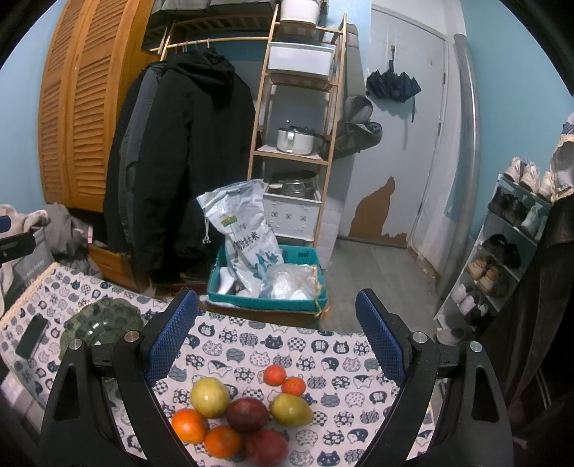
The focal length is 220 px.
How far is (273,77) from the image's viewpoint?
0.735 m

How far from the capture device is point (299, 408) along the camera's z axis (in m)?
0.284

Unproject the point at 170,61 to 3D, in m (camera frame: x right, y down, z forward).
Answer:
(-0.353, -0.564, 0.503)

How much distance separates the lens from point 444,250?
1339mm

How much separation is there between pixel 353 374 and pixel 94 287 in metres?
0.723

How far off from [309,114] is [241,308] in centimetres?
90.3

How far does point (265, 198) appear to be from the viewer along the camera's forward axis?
0.807 meters

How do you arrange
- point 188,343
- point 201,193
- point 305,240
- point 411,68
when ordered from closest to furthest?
point 188,343 → point 201,193 → point 305,240 → point 411,68

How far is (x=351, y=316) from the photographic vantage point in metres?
1.048

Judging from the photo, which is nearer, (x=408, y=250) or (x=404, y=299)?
(x=404, y=299)

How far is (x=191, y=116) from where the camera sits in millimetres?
593

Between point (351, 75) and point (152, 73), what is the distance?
0.745m

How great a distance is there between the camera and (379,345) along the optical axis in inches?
3.19

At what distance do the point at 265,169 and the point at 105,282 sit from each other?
85.9 cm

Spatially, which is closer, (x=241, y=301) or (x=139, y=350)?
(x=139, y=350)

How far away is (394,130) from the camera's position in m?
1.350

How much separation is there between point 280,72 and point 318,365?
35.48 inches

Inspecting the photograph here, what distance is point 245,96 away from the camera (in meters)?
0.848

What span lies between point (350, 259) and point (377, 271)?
0.214 m

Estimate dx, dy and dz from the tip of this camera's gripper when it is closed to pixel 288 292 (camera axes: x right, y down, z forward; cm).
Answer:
(3.3, 14.2, 51.8)

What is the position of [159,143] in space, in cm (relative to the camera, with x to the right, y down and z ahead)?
(-35.2, -26.7, 55.7)

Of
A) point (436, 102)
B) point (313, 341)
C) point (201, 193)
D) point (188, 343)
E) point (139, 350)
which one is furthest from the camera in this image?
point (436, 102)

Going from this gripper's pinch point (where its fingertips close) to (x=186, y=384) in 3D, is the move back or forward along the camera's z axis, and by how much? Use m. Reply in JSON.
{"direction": "forward", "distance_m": 0.196}

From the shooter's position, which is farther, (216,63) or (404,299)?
(404,299)

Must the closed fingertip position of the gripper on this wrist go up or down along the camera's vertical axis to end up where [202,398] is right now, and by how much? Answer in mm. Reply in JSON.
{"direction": "down", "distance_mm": 237}

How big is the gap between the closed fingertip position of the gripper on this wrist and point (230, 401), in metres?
0.311

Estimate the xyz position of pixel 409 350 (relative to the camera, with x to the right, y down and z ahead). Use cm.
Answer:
(5.0, 4.5, 6.5)
